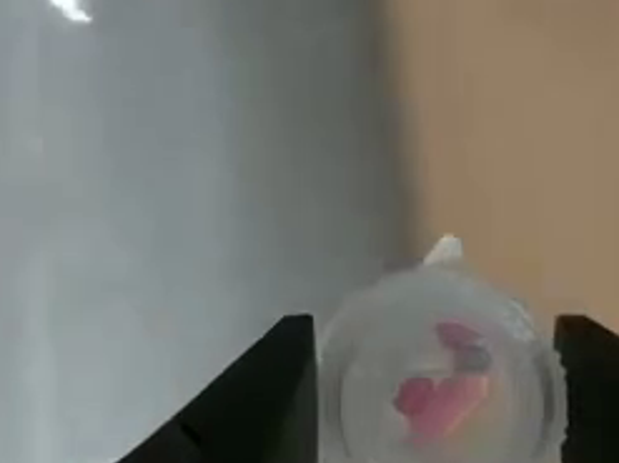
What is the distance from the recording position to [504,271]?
9.10 inches

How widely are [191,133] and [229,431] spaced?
22.0 cm

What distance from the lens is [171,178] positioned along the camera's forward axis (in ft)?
0.920

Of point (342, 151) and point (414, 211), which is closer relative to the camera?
point (414, 211)

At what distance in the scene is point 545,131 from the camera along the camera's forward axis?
0.794ft

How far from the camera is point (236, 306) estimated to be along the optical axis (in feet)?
0.887

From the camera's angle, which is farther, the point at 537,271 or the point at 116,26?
the point at 116,26

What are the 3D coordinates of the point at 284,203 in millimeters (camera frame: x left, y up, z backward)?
(8, 10, -280)

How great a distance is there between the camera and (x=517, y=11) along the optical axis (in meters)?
0.251

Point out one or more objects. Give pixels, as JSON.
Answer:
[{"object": "clear medicine bottle", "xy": [434, 414]}]

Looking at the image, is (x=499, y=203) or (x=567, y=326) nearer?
(x=567, y=326)

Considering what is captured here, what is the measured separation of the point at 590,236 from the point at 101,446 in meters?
0.162

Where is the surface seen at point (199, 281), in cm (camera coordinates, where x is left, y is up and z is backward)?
(3.5, -1.6, -27.2)

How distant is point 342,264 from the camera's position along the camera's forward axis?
275 millimetres

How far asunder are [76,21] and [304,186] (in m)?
0.100

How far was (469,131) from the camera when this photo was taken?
0.791 ft

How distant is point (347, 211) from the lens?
280 mm

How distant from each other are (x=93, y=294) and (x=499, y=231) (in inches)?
5.16
